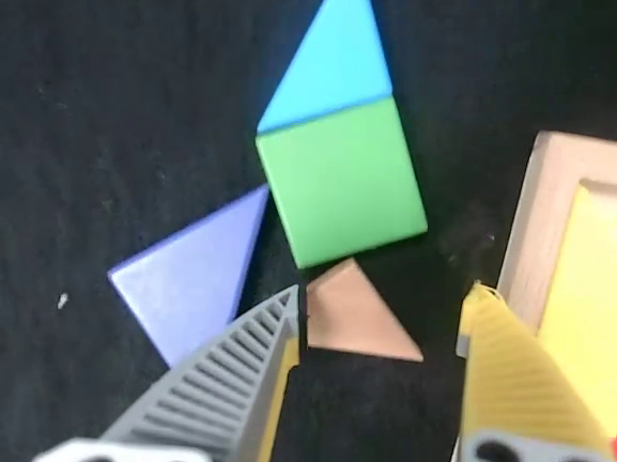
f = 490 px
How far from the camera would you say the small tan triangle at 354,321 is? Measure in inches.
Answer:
5 in
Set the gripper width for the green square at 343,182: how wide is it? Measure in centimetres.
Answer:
3 cm
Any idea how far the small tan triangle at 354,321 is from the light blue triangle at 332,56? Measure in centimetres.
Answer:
6 cm
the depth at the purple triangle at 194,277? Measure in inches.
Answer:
5 in
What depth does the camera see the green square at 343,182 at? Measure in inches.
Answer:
5 in
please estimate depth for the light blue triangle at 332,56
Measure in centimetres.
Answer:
11 cm
